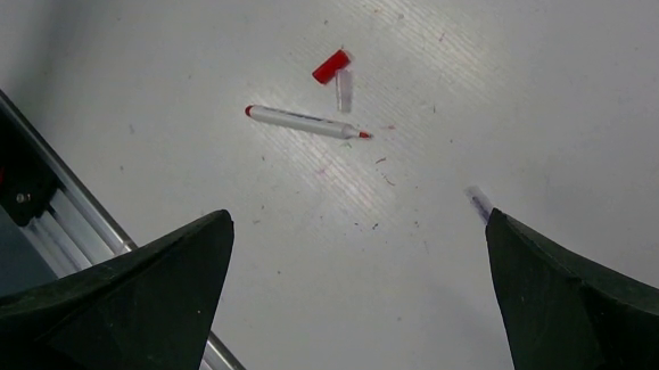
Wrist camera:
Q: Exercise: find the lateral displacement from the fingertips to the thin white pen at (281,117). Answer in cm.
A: 7.2cm to the left
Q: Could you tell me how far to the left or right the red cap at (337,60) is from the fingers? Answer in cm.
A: 2.5cm to the left
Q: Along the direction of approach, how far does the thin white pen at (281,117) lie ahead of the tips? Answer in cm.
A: approx. 18.7cm
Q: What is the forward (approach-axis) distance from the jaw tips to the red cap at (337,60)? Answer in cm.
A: approx. 21.3cm
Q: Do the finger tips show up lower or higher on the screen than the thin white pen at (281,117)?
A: lower
